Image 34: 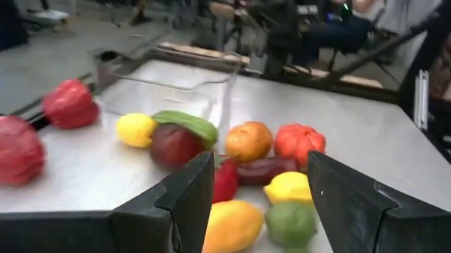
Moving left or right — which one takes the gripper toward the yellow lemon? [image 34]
left

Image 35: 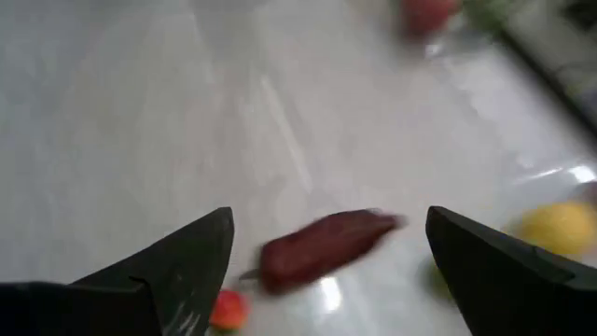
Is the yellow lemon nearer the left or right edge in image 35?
right

